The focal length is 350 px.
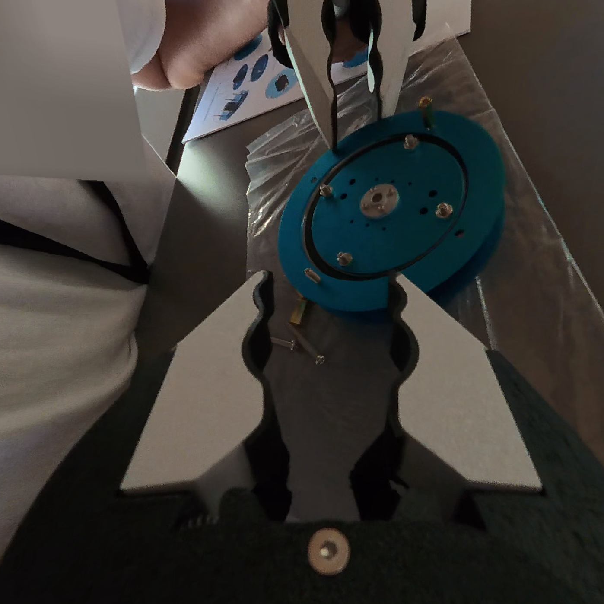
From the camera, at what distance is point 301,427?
0.572ft

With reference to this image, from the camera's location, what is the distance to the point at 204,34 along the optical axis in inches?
15.67

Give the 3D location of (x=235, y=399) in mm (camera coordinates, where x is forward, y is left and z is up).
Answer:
(80, 15, -22)

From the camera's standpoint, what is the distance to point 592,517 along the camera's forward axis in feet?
0.170

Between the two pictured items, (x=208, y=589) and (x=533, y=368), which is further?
(x=533, y=368)

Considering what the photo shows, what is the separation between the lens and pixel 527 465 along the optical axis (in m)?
0.060

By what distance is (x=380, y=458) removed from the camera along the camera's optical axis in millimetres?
148

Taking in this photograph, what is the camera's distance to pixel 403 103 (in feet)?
0.773

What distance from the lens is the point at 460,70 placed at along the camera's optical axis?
0.720 ft

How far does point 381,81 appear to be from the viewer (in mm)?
195

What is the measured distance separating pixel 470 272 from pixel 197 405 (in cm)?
12.2

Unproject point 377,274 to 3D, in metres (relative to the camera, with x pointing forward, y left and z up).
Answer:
(0.160, -0.036, 0.013)

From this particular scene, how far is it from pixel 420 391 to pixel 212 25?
1.499 feet

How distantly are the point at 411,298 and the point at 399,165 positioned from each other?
0.325ft

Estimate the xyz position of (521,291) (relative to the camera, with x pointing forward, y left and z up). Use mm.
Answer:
(145, -97, 4)

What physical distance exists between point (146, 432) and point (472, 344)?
81 mm

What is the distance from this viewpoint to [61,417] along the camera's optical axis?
0.734ft

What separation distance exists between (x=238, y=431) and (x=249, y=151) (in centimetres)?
29.5

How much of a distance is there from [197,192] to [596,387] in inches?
12.77
